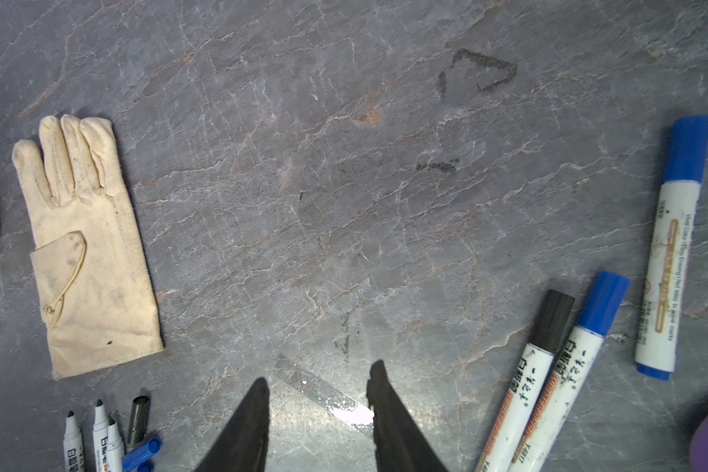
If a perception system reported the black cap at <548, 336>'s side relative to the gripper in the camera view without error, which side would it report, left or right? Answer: Right.
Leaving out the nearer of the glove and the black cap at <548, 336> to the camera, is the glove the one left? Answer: Yes.
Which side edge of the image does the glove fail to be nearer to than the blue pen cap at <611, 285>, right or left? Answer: Right.
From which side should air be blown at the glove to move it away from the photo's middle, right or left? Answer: Right.
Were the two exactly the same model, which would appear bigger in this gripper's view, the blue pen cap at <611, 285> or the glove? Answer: The blue pen cap.
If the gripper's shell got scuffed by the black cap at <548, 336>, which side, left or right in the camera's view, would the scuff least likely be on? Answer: Left.
